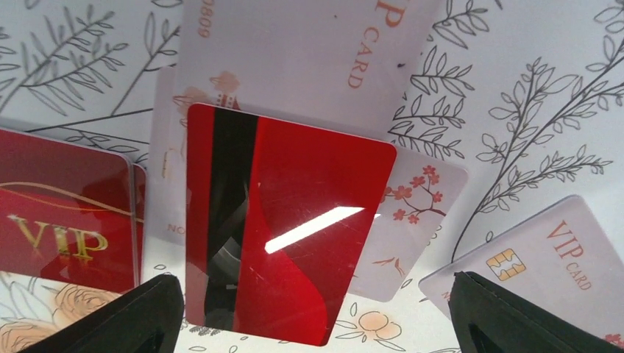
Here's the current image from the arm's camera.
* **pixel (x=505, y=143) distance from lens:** 3.2 in
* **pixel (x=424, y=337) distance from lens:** 4.6 in
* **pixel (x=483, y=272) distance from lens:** 4.0 in
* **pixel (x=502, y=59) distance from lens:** 2.9 in
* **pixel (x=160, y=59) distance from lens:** 3.0 in
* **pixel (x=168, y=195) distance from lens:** 3.7 in
